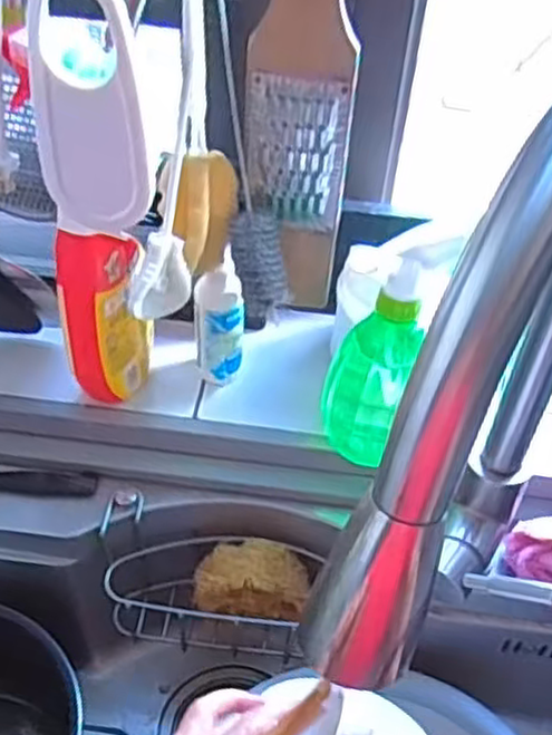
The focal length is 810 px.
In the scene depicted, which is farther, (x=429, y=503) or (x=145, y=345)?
(x=145, y=345)

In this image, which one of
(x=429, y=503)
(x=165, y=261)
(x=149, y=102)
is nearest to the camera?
(x=429, y=503)

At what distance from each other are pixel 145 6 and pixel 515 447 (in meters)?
0.368

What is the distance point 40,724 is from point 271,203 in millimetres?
519

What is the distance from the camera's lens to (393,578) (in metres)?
0.310

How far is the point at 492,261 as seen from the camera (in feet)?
0.870

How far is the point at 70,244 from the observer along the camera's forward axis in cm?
58.9

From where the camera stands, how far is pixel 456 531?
0.571 meters

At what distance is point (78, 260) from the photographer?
59.3 cm

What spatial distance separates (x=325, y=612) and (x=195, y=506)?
0.369 m

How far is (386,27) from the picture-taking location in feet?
2.026

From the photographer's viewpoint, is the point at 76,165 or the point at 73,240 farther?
the point at 73,240

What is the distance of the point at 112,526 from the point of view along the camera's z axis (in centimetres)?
65.4

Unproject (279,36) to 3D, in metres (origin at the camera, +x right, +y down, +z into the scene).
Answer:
(0.002, -0.200, 0.542)

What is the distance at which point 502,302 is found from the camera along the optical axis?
26.4 cm

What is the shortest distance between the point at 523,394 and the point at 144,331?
0.322 meters

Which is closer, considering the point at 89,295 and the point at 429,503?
the point at 429,503

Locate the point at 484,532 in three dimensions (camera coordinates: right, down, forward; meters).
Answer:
(0.151, 0.120, 0.573)

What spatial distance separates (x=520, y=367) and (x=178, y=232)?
246 millimetres

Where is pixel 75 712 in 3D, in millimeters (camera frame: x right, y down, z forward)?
(-159, 270, 598)

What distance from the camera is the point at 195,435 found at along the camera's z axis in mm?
677

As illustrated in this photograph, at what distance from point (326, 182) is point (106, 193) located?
0.279 meters

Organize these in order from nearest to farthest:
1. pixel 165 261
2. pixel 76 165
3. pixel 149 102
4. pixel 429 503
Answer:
1. pixel 429 503
2. pixel 76 165
3. pixel 165 261
4. pixel 149 102
